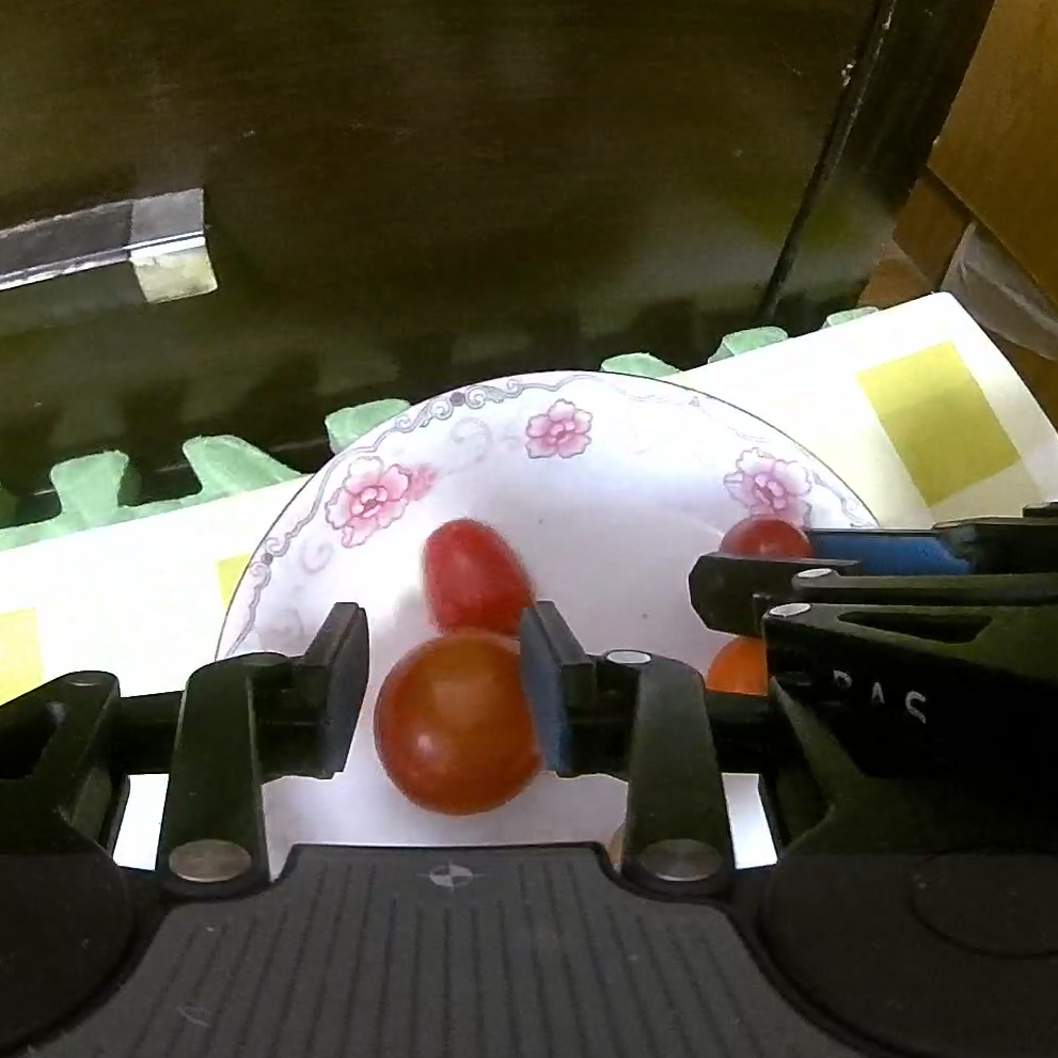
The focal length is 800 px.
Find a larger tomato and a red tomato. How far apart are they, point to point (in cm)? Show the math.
Larger tomato: pixel (457, 724), depth ≈ 16.5 cm
Red tomato: pixel (473, 580), depth ≈ 19.8 cm
Difference in the image plane ≈ 2.7 cm
Depth difference = 19.8 − 16.5 = 3.3 cm
Distance = √(difference in the image plane² + depth difference²) = √(2.7² + 3.3²) = 4.3 cm
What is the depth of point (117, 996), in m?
0.043
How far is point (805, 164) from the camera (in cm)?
22.2
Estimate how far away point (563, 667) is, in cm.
11.5
